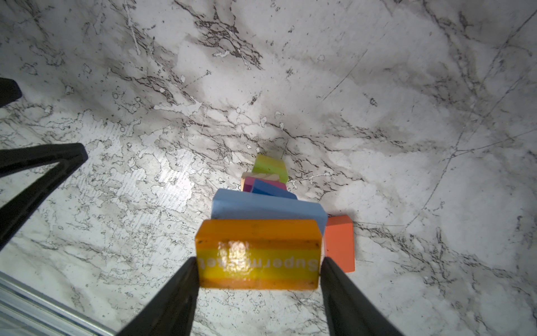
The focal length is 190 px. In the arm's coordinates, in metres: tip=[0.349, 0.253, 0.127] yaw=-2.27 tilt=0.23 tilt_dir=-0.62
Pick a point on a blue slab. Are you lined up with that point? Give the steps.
Blue slab: at (267, 206)
Where the gripper would land: (259, 268)
Gap right in the image ≈ 0.004 m
Gap up in the image ≈ 0.027 m
Image right, in the arm's axes = (cos(yaw), sin(yaw)) = (cos(-2.27), sin(-2.27)) = (-0.644, -0.765)
Image up, in the arm's axes = (-sin(yaw), cos(yaw)) = (0.765, -0.644)
Move = gap right × image right + gap up × image up = 0.004 × (-0.644, -0.765) + 0.027 × (0.765, -0.644) = (0.018, -0.020) m
Goal = tip + move = (0.349, 0.253) + (0.018, -0.020) = (0.367, 0.233) m
Distance to move = √(0.018² + (-0.020)²) = 0.027 m
Lined up (within 0.02 m)? 0.027 ≥ 0.02, so no
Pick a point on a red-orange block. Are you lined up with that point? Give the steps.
Red-orange block: at (338, 244)
Where the gripper would land: (259, 268)
Gap right in the image ≈ 0.084 m
Gap up in the image ≈ -0.058 m, after correcting for the viewing angle (in raw pixels, the point is above the landing spot)
Image right, in the arm's axes = (cos(yaw), sin(yaw)) = (cos(-2.27), sin(-2.27)) = (-0.644, -0.765)
Image up, in the arm's axes = (-sin(yaw), cos(yaw)) = (0.765, -0.644)
Move = gap right × image right + gap up × image up = 0.084 × (-0.644, -0.765) + (-0.058) × (0.765, -0.644) = (-0.098, -0.027) m
Goal = tip + move = (0.349, 0.253) + (-0.098, -0.027) = (0.251, 0.226) m
Distance to move = √((-0.098)² + (-0.027)²) = 0.102 m
Lined up (within 0.02 m)? 0.102 ≥ 0.02, so no
